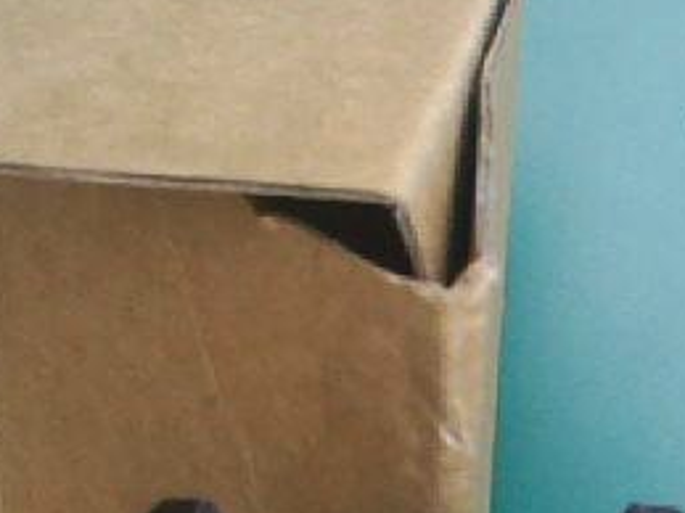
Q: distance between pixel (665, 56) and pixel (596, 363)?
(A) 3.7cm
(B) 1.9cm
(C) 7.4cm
(C) 7.4cm
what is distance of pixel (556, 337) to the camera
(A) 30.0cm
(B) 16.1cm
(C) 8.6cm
(A) 30.0cm
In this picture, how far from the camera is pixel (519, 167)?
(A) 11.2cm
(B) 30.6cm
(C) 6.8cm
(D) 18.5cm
(B) 30.6cm
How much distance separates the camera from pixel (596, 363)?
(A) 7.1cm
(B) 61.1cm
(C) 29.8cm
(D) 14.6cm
(C) 29.8cm
